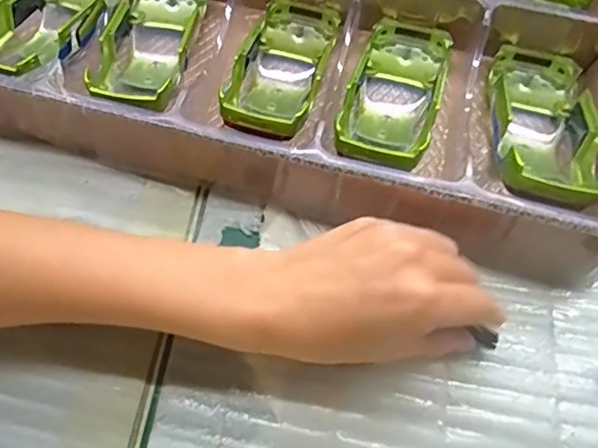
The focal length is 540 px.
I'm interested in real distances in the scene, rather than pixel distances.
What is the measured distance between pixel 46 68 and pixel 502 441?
12.51 inches

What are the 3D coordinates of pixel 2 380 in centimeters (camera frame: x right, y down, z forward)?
(-15.8, 8.3, 27.4)

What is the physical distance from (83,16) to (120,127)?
0.098 metres

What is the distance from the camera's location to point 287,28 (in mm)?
387

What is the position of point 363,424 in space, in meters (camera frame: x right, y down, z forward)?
(0.030, 0.100, 0.282)

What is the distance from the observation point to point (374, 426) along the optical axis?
28.1cm

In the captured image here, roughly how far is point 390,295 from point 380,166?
0.278 feet

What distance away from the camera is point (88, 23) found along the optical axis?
0.347 m

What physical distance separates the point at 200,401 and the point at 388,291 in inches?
4.53

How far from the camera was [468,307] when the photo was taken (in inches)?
9.81

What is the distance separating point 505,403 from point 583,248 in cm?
9.6

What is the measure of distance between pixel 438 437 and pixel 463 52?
0.789ft

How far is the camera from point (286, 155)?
11.56 inches

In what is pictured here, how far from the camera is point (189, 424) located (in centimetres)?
27.2

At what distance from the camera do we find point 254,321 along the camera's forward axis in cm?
25.0

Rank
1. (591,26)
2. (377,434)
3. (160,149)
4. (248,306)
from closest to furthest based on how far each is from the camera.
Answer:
(248,306), (377,434), (160,149), (591,26)

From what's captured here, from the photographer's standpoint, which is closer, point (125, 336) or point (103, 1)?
point (125, 336)

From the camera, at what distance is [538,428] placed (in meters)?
0.288

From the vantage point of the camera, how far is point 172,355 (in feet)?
0.946

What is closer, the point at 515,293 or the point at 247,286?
the point at 247,286

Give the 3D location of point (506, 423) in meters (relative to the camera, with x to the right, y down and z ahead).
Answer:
(0.100, 0.099, 0.287)

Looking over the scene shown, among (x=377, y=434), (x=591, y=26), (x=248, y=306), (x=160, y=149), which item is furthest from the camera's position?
(x=591, y=26)

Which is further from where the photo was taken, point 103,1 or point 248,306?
point 103,1
